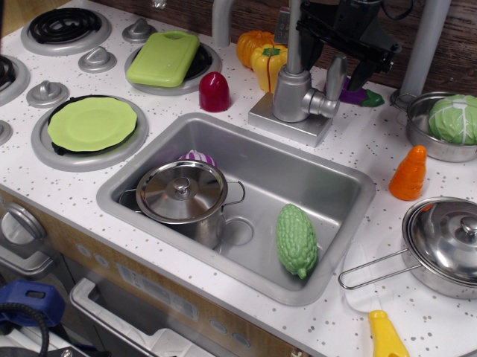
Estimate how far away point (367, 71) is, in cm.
43.6
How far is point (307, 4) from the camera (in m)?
0.435
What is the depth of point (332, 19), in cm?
42.8
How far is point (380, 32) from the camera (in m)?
0.423
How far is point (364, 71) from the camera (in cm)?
43.7
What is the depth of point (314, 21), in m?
0.440
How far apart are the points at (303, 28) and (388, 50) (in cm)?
8.4
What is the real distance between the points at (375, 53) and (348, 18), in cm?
4.6
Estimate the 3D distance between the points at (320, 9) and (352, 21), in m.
0.044
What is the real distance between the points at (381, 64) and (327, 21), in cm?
6.6
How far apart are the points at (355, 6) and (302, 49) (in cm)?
8.8
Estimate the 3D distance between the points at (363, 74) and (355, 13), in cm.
6.6
